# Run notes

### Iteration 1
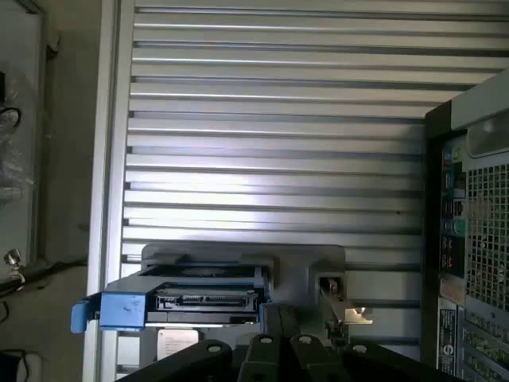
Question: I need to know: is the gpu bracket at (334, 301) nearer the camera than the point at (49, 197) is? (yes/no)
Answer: Yes

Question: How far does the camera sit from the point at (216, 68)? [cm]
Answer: Approximately 35.1 cm.

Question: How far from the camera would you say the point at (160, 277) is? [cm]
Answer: Estimated at 23.7 cm.

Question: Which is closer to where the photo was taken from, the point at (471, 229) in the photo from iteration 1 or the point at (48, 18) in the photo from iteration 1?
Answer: The point at (471, 229) in the photo from iteration 1 is nearer.


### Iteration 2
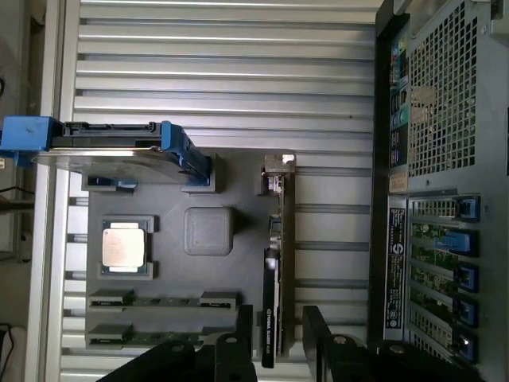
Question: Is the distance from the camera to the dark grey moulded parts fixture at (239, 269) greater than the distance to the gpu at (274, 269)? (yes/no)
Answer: Yes


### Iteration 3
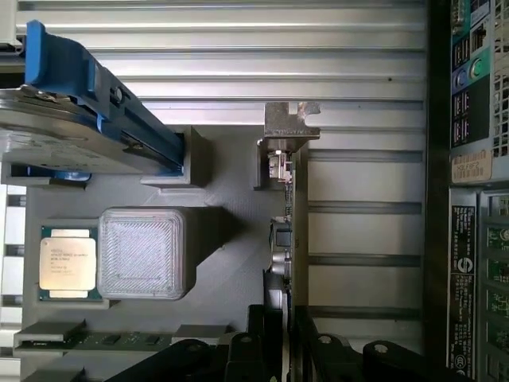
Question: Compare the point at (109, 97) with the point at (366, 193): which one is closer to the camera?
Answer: The point at (109, 97) is the nearer one.


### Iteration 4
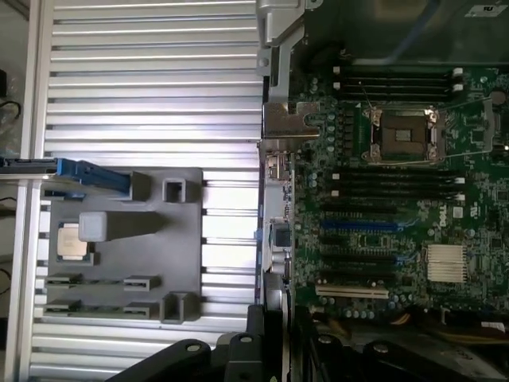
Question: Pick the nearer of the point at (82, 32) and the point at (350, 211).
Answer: The point at (350, 211) is closer.

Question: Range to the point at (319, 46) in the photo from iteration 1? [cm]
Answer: About 34.9 cm from the camera.

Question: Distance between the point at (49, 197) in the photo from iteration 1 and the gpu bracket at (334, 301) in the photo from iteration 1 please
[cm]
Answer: About 125.7 cm.

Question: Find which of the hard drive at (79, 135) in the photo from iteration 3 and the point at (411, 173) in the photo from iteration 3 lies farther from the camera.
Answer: That's the point at (411, 173) in the photo from iteration 3.

